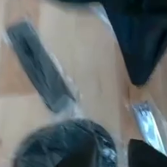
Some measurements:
Okay, the black stick packet at (40, 65) versus the slim silvery packet at (152, 131): which one's closer to the camera?
(A) the slim silvery packet
(B) the black stick packet
A
Judging by the image, how wide do you think the black stick packet at (40, 65) is?
(A) 9.7 centimetres
(B) 1.9 centimetres
(C) 5.6 centimetres
(D) 3.3 centimetres
D
